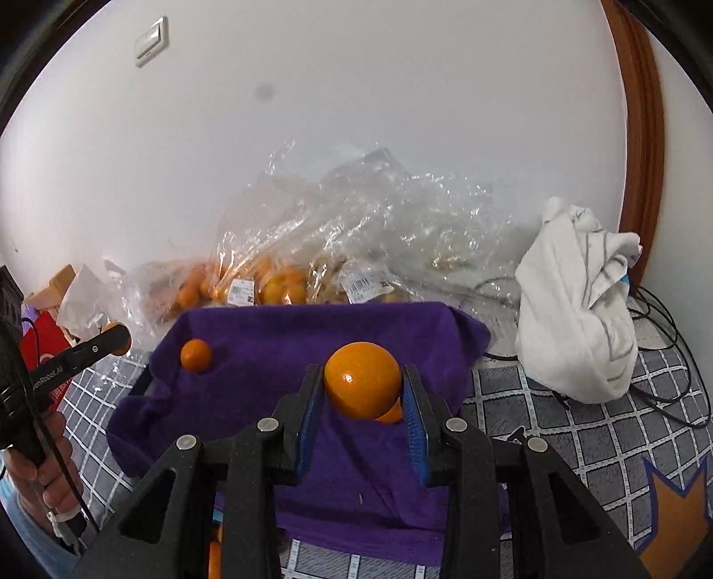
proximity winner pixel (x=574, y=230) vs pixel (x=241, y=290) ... pixel (x=574, y=230)
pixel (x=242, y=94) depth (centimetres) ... 28.7
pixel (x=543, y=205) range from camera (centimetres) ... 33.3
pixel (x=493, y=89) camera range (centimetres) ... 25.3
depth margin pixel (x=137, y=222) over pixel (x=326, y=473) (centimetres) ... 25.6
